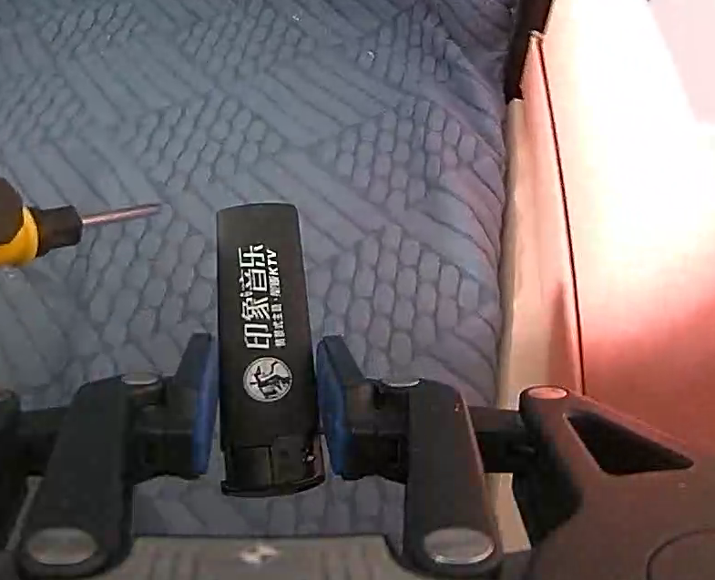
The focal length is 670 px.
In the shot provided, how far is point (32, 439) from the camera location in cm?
8.2

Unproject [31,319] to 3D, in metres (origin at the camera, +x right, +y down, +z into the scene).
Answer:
(-0.119, 0.014, 0.226)

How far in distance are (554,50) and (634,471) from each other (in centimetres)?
25.1

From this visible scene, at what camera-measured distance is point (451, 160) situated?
291 mm

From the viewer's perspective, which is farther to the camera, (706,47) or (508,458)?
(706,47)

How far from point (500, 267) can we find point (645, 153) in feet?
0.33

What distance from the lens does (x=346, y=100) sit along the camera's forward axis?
0.31 m

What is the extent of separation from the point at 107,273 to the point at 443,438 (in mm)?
192

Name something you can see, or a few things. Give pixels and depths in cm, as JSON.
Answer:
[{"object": "box", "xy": [661, 174], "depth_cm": 16.9}, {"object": "black lighter", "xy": [265, 329], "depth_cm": 13.1}]

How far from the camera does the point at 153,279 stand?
0.24 meters

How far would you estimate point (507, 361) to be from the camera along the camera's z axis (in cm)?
24.0

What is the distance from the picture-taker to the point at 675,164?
161 millimetres

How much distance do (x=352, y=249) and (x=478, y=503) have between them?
19.7 cm

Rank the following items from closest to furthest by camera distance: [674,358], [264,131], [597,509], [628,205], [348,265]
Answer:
[597,509]
[674,358]
[628,205]
[348,265]
[264,131]

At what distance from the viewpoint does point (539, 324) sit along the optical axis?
247 mm

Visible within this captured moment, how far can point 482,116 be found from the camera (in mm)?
313

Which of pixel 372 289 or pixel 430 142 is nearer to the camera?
pixel 372 289

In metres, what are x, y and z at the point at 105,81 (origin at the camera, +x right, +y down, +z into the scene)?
(-0.125, -0.103, 0.304)
